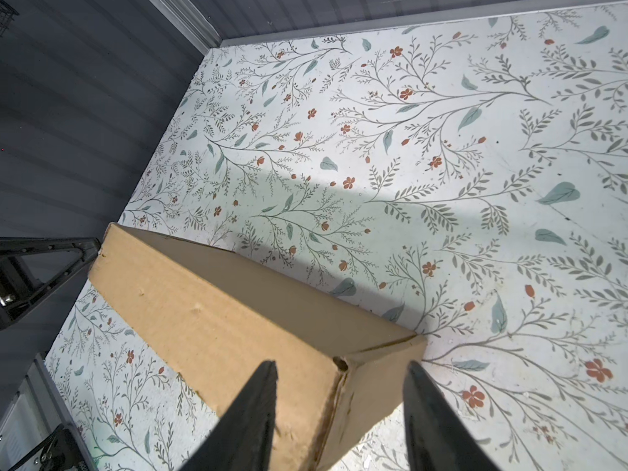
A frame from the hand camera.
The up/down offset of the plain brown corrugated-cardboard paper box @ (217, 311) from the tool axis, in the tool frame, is 4.3 cm down.
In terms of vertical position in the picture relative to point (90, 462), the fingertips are further up.
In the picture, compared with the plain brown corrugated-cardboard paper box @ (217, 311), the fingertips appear lower.
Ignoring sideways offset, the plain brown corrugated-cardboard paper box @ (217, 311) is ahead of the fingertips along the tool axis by 7.2 cm.
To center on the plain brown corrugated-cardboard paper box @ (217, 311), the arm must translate left.
